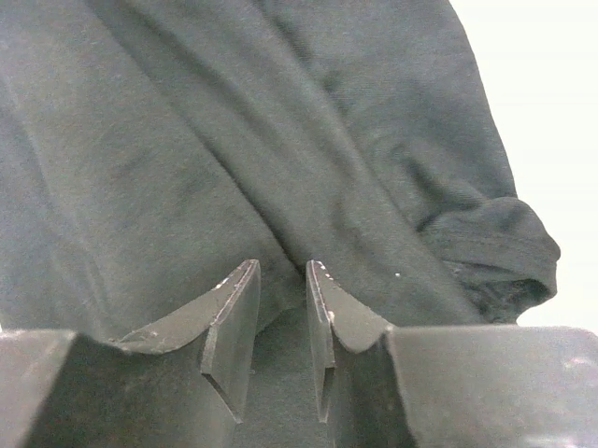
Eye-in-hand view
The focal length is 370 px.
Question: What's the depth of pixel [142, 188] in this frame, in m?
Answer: I'd estimate 0.155 metres.

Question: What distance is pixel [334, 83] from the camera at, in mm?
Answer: It's roughly 164 millimetres from the lens.

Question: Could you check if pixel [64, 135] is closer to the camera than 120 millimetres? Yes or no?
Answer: No

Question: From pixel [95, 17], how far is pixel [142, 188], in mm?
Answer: 73 millimetres

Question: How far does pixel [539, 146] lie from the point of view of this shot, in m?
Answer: The camera is 0.169 metres from pixel [539, 146].

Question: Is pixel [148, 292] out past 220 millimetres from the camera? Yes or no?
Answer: No

